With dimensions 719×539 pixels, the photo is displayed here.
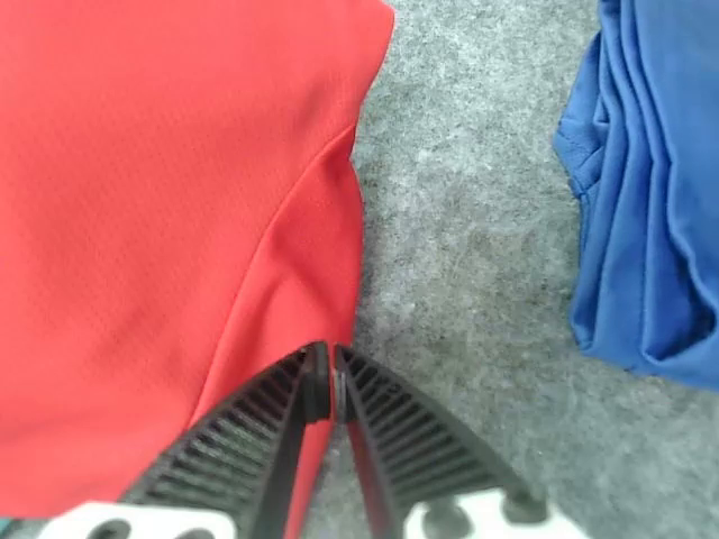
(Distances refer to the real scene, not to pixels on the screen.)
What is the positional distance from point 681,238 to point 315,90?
0.125m

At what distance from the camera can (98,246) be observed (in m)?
0.142

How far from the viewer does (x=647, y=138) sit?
0.177m

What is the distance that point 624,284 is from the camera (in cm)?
17.1

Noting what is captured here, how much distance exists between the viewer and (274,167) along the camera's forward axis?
0.516 feet

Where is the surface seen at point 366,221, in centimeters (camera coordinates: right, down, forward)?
(0.7, -1.6, 19.0)

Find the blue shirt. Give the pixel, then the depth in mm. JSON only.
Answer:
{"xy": [657, 202], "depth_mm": 170}

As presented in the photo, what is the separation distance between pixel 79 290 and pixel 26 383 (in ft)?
0.101

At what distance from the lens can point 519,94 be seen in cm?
20.7

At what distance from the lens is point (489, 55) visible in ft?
0.699

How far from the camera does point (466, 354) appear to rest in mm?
177

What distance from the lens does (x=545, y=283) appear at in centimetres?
18.4

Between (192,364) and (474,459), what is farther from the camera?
(192,364)

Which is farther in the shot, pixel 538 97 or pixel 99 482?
pixel 538 97

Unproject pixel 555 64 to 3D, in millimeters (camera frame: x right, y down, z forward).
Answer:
(85, -83, 212)

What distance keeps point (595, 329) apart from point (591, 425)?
0.032 metres

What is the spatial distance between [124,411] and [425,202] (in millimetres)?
123

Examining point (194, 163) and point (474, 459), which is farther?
point (194, 163)
